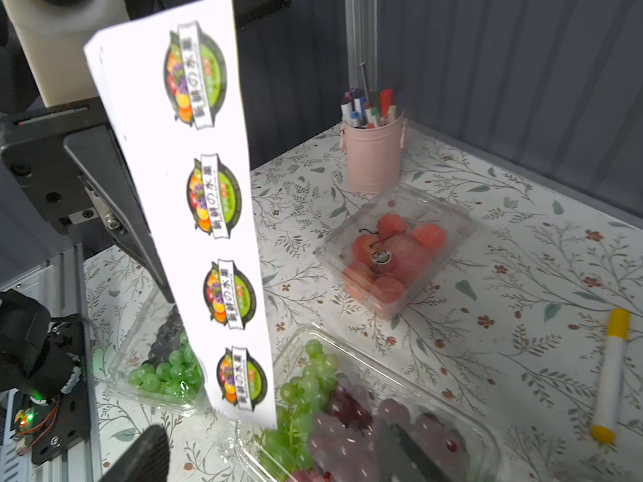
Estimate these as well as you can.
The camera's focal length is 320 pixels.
What's the hand-relative offset to the white sticker sheet near (199, 204)?
A. left: 22 millimeters; down: 61 millimeters; forward: 24 millimeters
B. right: 22 millimeters; down: 61 millimeters; forward: 24 millimeters
C. right: 22 millimeters; up: 61 millimeters; forward: 24 millimeters
D. left: 22 millimeters; up: 61 millimeters; forward: 24 millimeters
D.
How far must the fingertips go to be at the strawberry box near (392, 258)?
A. 139 millimeters
B. 217 millimeters
C. 90 millimeters
D. 337 millimeters
D.
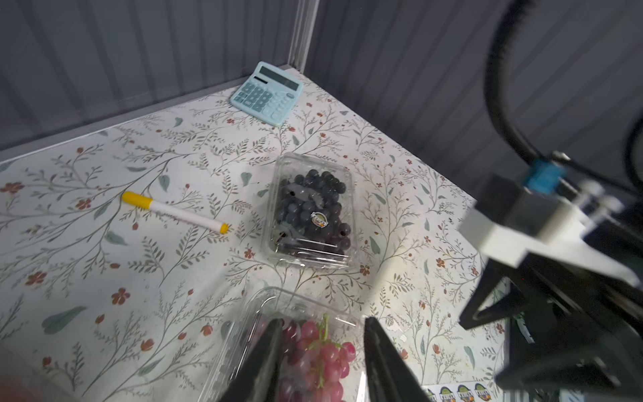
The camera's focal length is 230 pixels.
How far must the fingertips go to be at the round sticker near (319, 220)?
A. 538 millimeters
B. 337 millimeters
C. 211 millimeters
D. 133 millimeters
C.
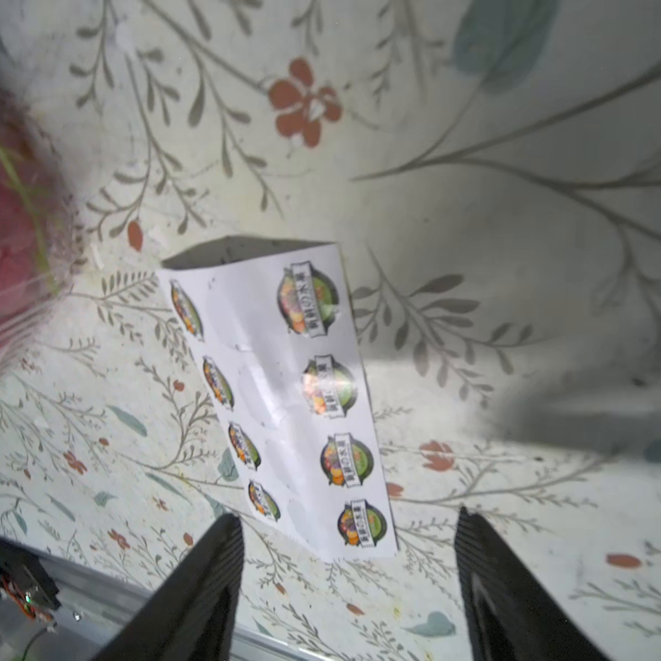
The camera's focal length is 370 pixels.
How far must the fingertips go to be at the sticker sheet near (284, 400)?
A. 56 millimeters
B. 147 millimeters
C. 34 millimeters
D. 90 millimeters
A.
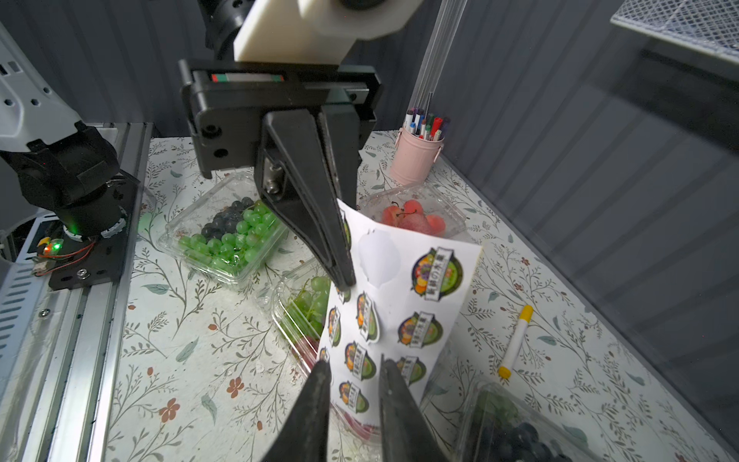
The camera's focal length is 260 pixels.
How far must the fingertips go to be at the white sticker sheet near (400, 304)?
A. 28 millimeters
B. 40 millimeters
A.
